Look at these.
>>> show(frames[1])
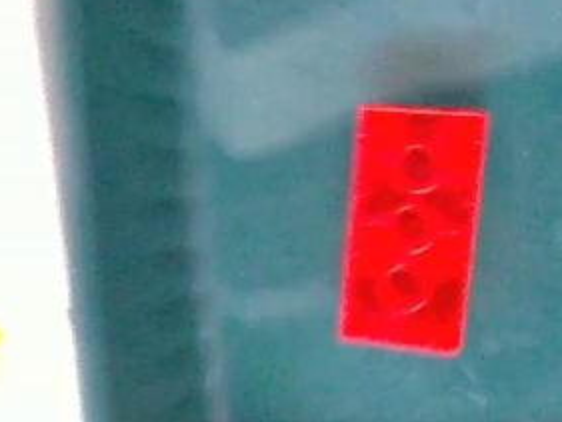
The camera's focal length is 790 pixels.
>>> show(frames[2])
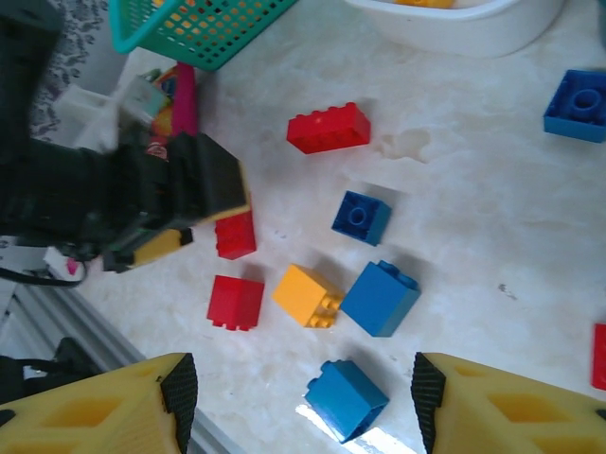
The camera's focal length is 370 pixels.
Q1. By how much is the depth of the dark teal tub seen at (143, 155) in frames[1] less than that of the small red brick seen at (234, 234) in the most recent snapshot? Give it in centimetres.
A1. 11.0 cm.

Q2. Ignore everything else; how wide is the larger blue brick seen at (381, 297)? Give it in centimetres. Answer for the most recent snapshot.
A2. Roughly 4.0 cm.

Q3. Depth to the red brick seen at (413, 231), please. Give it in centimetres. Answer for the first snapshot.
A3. Roughly 21.4 cm.

